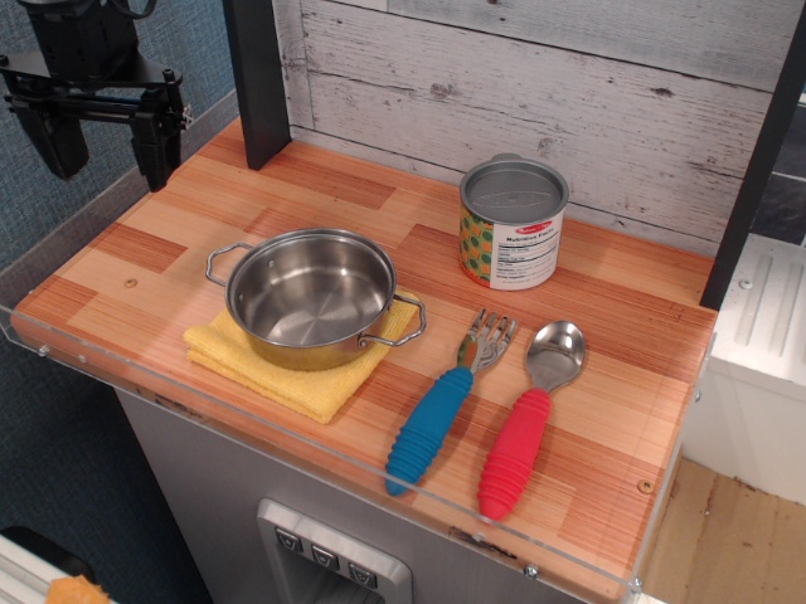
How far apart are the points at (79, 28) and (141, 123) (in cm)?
5.2
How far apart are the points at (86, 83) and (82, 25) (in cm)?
3.1
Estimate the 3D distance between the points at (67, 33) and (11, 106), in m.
0.072
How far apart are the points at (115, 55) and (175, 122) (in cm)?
4.4
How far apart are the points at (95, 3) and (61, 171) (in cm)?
10.3
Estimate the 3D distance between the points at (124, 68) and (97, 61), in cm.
1.8
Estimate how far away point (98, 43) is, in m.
0.375
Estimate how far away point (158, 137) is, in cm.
39.8
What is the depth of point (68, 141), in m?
0.429
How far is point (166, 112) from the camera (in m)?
0.397
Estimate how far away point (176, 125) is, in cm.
40.0
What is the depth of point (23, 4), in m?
0.350
